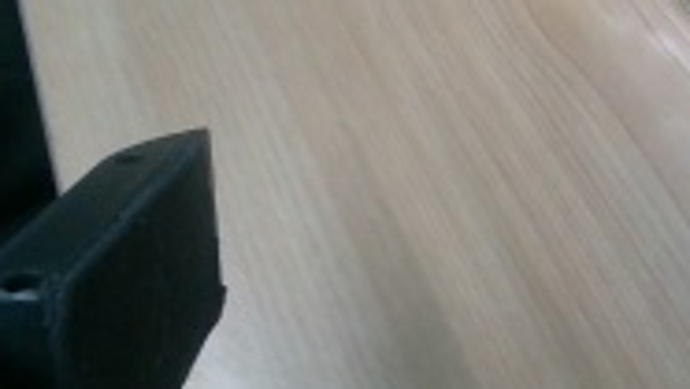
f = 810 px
> Depth-wise, the surface at (357, 209) or the surface at (35, 298): which comes first?
The surface at (35, 298)
> How much distance separates the camera from the surface at (662, 20)?
Approximately 18 centimeters
> Depth estimate for the surface at (562, 64), please.
Approximately 18 centimeters
> What's the camera depth reading for the surface at (157, 101)?
Approximately 19 centimeters
> What's the depth to the surface at (265, 127)?
Approximately 18 centimeters
